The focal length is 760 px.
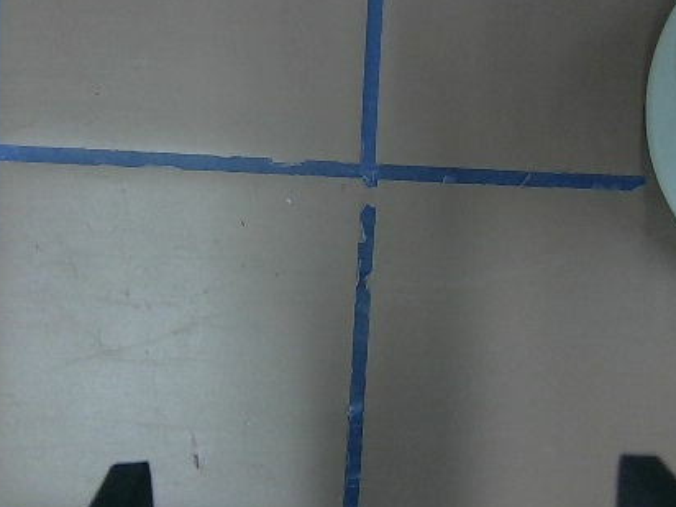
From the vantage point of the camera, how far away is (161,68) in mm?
470

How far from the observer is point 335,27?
1.563ft

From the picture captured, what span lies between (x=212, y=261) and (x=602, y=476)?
29.9 cm

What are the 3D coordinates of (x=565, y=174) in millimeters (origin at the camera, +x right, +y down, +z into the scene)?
(149, -52, 501)

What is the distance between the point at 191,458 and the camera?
502mm

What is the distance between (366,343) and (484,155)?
0.14 m

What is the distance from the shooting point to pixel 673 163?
457mm

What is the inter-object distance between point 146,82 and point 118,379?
7.50 inches

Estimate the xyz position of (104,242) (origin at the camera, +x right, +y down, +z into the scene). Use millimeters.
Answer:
(-148, -7, 480)

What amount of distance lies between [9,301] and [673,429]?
0.45m

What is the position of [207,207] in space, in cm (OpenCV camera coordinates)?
(-8.3, -2.9, 48.3)

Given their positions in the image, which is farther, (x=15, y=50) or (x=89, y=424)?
(x=89, y=424)

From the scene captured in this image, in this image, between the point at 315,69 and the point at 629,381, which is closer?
the point at 315,69

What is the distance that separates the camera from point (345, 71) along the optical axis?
0.48 meters

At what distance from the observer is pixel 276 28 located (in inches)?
18.63

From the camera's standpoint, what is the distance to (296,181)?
486mm

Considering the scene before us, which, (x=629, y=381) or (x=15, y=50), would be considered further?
(x=629, y=381)

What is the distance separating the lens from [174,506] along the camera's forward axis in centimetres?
50.5

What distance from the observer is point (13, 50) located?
461 mm

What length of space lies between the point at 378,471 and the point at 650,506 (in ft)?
1.29

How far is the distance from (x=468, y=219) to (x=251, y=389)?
0.18 m
